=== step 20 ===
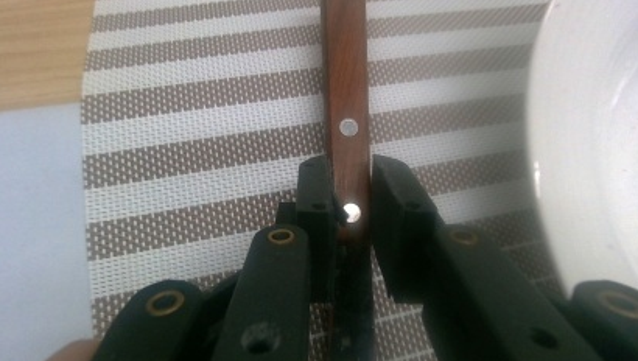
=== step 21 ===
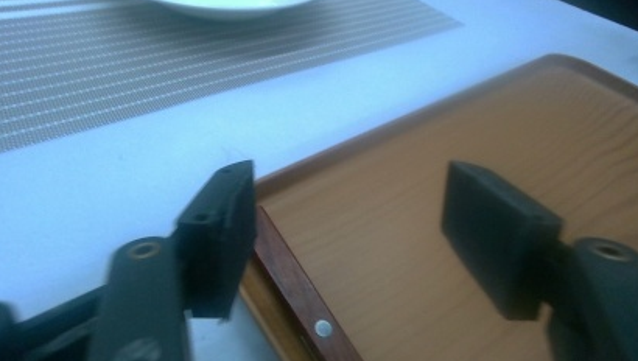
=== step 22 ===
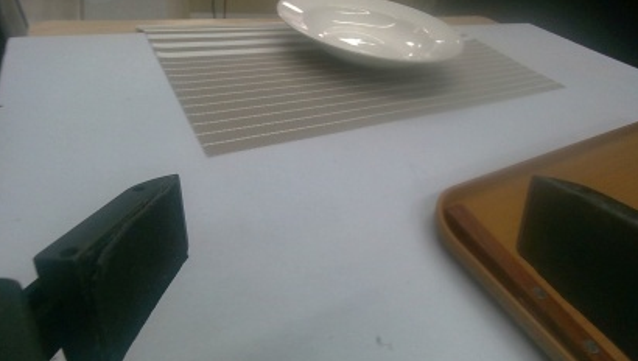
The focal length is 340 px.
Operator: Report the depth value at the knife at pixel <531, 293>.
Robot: about 6.5 in
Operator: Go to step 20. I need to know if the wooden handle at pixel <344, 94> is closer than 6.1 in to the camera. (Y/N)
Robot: Y
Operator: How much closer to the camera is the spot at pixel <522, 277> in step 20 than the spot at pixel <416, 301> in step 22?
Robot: 4.2 in
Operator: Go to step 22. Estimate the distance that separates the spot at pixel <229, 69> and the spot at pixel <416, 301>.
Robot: about 10.1 in
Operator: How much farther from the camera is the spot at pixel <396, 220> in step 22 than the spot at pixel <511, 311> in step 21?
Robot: 5.1 in
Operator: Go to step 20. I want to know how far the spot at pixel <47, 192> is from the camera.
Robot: about 4.3 in
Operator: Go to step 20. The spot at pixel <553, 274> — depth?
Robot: about 4.7 in
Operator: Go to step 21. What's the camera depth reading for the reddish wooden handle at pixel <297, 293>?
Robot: about 5.4 in
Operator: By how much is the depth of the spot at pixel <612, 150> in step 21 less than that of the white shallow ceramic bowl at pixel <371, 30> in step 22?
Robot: 7.2 in
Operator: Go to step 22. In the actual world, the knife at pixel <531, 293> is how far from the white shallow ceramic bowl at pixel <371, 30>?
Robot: about 14.3 in
